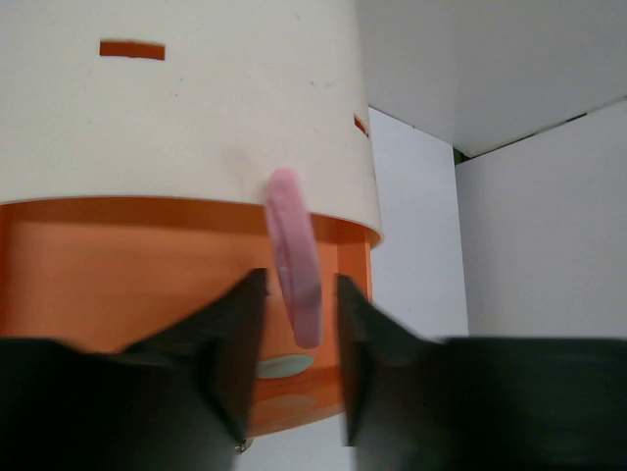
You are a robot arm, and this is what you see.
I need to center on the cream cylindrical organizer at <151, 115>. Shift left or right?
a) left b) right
a
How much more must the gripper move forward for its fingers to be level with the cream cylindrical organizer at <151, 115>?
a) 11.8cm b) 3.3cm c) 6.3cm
b
